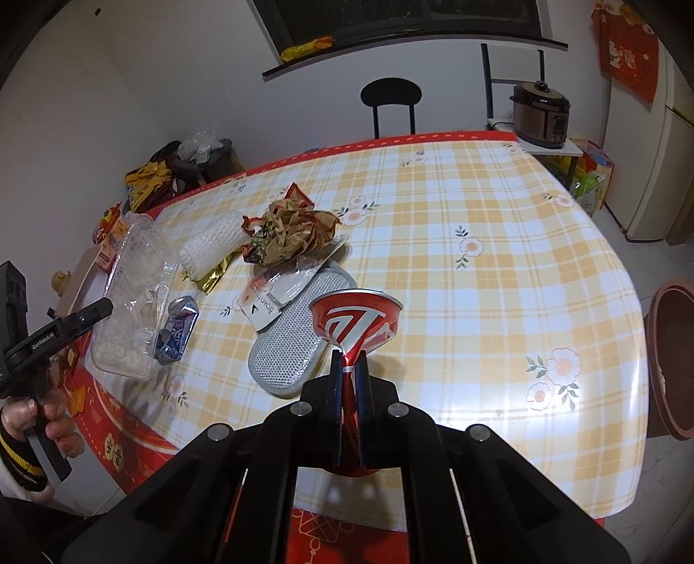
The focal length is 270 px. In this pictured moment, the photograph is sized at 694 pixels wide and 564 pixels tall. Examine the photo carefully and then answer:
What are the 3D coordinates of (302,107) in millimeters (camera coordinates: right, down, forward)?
(-213, -903, 1097)

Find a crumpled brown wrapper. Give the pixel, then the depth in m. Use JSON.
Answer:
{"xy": [295, 232], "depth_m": 0.301}

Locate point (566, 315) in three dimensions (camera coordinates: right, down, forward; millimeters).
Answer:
(230, 28, 206)

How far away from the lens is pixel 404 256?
1.062 ft

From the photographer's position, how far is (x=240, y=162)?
136.0 centimetres

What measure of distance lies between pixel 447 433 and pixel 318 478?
206 mm

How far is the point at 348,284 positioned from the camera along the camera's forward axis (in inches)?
12.04

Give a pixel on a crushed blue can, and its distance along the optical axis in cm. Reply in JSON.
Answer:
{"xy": [178, 330], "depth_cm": 36.9}

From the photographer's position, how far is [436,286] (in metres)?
0.287

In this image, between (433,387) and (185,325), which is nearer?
(433,387)

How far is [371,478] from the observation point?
0.641ft

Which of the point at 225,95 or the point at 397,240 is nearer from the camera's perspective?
the point at 397,240

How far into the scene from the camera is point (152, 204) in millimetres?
891

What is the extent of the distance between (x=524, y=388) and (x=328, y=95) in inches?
53.35

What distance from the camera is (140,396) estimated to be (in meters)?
0.328

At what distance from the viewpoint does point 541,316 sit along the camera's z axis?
0.729ft

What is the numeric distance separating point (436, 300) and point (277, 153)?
1.381m

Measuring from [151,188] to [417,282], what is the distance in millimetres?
1175

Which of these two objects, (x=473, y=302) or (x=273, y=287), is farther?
(x=273, y=287)

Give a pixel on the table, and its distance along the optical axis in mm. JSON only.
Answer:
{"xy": [499, 269], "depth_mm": 270}
